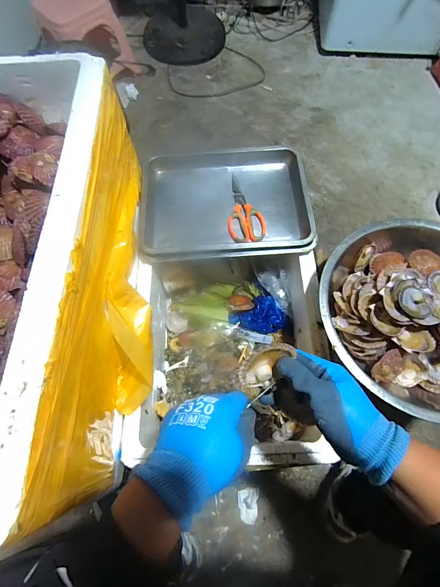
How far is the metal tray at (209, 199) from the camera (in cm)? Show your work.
Endpoints: (141, 208), (309, 198)
Real size ~ 40.1 cm
Size in pixels = sqrt((309 - 141)**2 + (208 - 198)**2) = 168 px
Focal length ~ 310 px
Distance from the camera = focal length * real size / size in pixels = 310 * 40.1 / 168 = 74.0 cm
